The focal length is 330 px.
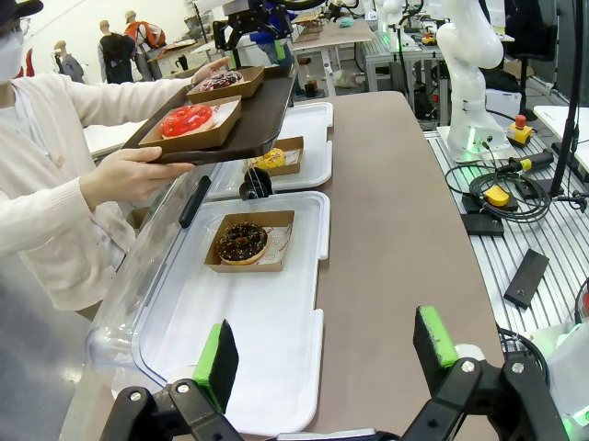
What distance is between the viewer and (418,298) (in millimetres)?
459

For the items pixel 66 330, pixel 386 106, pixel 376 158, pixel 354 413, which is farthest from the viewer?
pixel 66 330

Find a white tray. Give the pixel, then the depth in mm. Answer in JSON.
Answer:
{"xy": [268, 322], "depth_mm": 476}

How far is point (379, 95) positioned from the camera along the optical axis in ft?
3.42

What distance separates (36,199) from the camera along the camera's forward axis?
0.40 metres

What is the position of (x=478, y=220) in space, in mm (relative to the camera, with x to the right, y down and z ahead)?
(439, -10, 714)

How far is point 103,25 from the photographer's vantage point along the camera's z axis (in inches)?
129.98

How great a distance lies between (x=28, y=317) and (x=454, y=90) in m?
2.70

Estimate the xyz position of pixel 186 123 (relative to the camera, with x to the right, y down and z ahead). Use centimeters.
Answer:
(-16.7, -15.8, 48.4)

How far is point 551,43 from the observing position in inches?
73.04

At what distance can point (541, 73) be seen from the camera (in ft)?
10.28

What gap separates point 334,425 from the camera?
348mm

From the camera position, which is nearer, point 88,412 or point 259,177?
point 259,177

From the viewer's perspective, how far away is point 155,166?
43.2 cm

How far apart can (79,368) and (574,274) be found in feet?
6.87

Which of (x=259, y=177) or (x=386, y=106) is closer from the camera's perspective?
(x=259, y=177)

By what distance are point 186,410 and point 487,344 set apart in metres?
0.42

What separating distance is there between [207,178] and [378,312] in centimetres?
30.3
